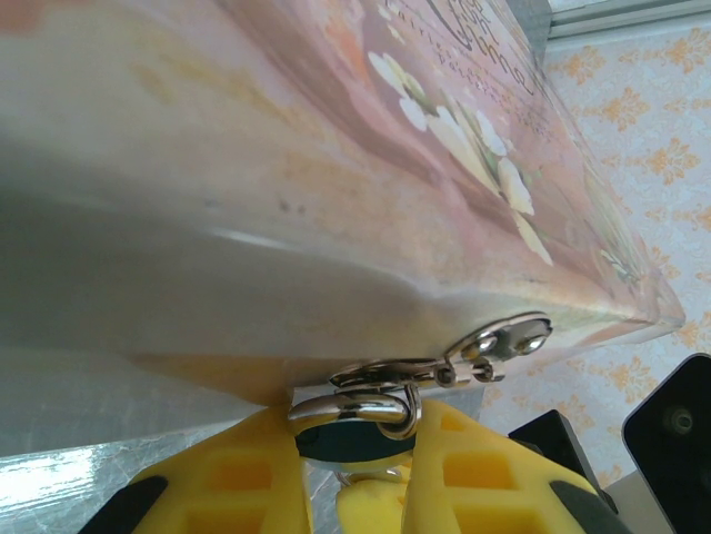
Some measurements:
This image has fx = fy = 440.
Question: The metal hasp at (489, 352): more than 3 centimetres from the lens or not? Format: JSON
Answer: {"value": true}

Question: Verify: the spot at pixel (342, 398) has smaller depth from the camera than the spot at pixel (648, 101). Format: JSON
Answer: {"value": true}

Question: In this photo, does the spot at pixel (638, 150) lie less than 30 centimetres from the point the shot was taken from? Format: JSON
Answer: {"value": false}

Question: camera to the spot at pixel (540, 22) distance pls
In centimetres, please. Format: JSON
Answer: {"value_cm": 55.4}

Question: Report the depth value at the spot at pixel (590, 82). In centimetres, please. Format: JSON
Answer: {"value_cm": 62.2}

Question: Looking at this photo, is the spot at pixel (581, 32) farther from the camera than the spot at pixel (408, 385)? Format: JSON
Answer: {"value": true}

Question: Could you work out the distance between the spot at pixel (648, 101) and the metal hasp at (489, 352)? In centimetres, please. Format: JSON
Answer: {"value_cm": 66.6}

Question: Any idea how far the spot at pixel (590, 82) is from the spot at pixel (408, 385)? In centimetres, please. Format: JSON
Answer: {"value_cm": 70.0}

